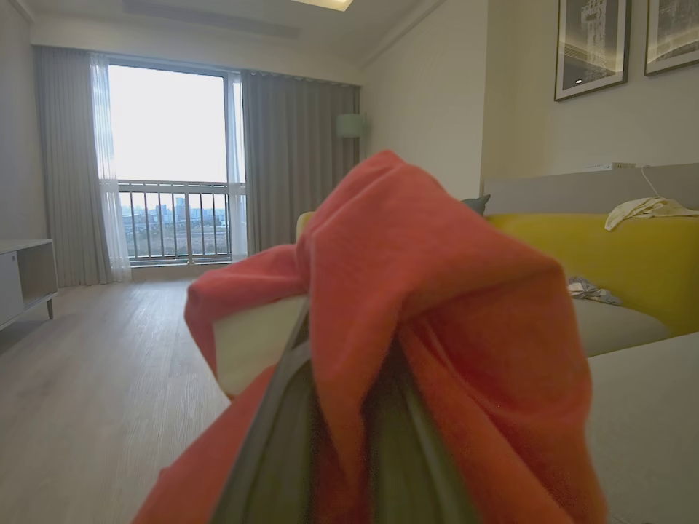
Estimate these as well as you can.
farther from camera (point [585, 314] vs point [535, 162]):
point [535, 162]
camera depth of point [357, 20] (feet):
10.0
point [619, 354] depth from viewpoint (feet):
2.5
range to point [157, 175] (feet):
10.9
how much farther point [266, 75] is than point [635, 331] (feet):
8.1
